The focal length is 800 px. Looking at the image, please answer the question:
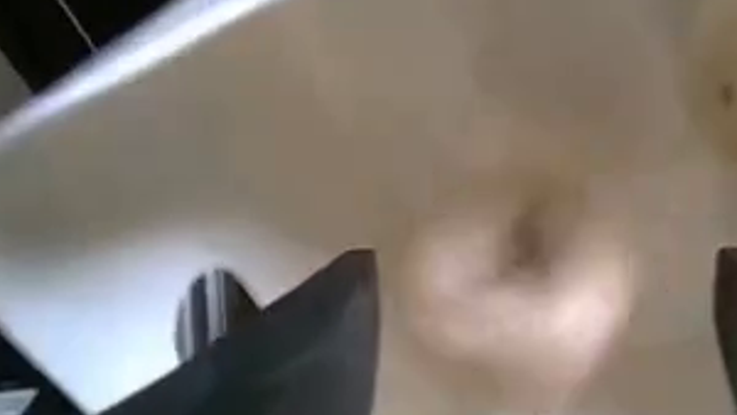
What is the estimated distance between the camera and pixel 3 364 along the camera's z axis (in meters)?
0.345

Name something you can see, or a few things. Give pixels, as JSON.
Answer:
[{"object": "white plastic basket", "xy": [178, 72]}, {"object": "off-white garlic bulb", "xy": [524, 273]}]

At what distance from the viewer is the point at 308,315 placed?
0.278 feet

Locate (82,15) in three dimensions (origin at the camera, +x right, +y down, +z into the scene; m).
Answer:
(-0.056, -0.038, 0.165)

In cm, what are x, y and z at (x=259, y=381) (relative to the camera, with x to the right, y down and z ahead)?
(-0.9, 1.5, 7.1)

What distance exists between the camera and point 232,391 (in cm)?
7.0

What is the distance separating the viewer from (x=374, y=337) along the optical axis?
101mm

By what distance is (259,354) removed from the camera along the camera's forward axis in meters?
0.076

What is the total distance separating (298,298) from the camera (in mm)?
90

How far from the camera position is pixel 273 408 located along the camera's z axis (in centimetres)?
6.8

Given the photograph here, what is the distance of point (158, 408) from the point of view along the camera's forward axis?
68mm
